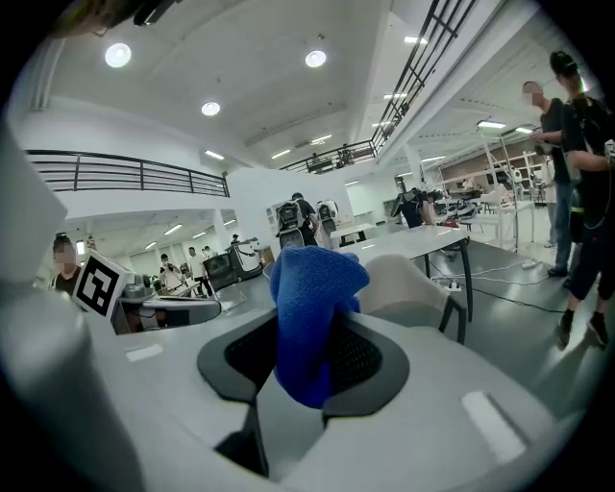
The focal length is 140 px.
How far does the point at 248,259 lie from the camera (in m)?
3.582

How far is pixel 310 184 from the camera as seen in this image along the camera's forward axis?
384.4cm

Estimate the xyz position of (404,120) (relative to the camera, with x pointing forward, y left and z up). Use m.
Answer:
(2.146, -1.997, 2.514)

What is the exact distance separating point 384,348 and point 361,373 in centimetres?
2.5

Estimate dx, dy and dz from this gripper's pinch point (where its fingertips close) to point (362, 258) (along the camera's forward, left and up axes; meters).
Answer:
(0.773, -0.355, -0.055)

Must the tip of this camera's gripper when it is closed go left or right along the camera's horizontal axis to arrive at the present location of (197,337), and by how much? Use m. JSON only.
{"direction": "left", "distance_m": 0.048}

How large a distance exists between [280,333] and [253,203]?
14.463 ft

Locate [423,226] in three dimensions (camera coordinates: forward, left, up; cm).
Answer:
(112.9, -106.6, 14.3)

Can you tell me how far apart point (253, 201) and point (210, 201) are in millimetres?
1236

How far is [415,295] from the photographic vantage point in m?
0.575

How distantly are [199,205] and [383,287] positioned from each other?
14.198ft

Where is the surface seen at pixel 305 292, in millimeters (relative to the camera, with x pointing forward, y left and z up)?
(86, 2, -31)

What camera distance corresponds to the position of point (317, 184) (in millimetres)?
3848

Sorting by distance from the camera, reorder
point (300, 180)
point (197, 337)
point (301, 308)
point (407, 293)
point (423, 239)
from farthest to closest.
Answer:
point (300, 180), point (423, 239), point (407, 293), point (301, 308), point (197, 337)

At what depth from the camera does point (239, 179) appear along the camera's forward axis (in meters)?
4.057

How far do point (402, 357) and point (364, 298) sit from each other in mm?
726

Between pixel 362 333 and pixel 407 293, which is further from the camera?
pixel 407 293

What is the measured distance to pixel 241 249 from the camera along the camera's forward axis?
11.595 ft

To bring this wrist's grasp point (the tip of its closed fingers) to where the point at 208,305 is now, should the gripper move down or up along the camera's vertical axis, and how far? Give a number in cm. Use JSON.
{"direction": "down", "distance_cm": 3.5}

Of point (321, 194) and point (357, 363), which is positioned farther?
point (321, 194)

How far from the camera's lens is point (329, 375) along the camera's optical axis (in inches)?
3.49

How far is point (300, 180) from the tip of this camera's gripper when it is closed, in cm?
413.2

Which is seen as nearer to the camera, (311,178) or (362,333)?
(362,333)

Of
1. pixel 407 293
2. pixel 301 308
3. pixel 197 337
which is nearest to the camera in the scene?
pixel 197 337

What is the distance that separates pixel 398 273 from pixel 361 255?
0.322 metres

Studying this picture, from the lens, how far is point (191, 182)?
3057 millimetres

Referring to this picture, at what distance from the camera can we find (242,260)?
11.506 ft
